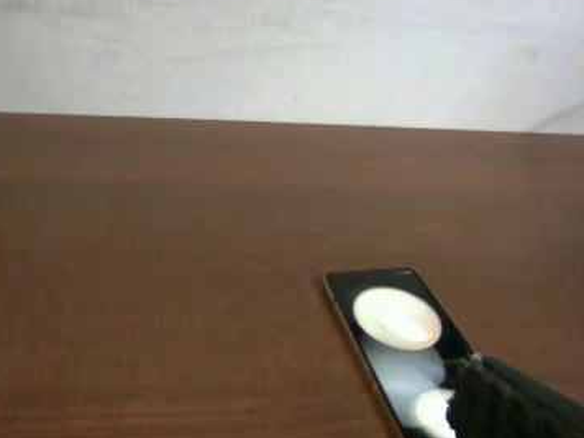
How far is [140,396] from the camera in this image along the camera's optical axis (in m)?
0.286

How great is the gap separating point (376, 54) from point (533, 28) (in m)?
0.177

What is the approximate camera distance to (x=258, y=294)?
1.216 ft

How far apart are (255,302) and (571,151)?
47.7 cm

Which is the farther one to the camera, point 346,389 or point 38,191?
point 38,191

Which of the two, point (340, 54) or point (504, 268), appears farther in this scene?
point (340, 54)

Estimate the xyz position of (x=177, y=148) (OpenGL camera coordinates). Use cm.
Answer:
(-11.9, 7.3, -54.1)

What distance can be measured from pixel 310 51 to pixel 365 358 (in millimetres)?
370

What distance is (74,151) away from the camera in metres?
0.505

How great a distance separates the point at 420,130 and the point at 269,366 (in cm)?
42.5

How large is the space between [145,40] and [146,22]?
0.75 inches

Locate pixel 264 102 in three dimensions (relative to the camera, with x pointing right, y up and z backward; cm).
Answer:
(-3.2, 13.4, -60.7)

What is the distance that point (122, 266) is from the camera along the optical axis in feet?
1.225

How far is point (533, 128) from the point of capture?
27.26 inches

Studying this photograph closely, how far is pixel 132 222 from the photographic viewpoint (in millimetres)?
420

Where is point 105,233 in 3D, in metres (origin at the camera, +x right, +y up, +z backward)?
(-0.146, -0.012, -0.402)

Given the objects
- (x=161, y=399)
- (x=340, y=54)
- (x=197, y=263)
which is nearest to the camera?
(x=161, y=399)

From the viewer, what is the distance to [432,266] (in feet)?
1.402

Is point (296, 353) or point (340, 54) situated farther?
point (340, 54)

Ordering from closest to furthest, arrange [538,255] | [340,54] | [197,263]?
1. [197,263]
2. [538,255]
3. [340,54]

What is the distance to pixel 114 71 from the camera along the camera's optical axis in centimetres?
55.5

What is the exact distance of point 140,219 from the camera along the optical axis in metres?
0.426

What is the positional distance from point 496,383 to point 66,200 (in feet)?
1.335
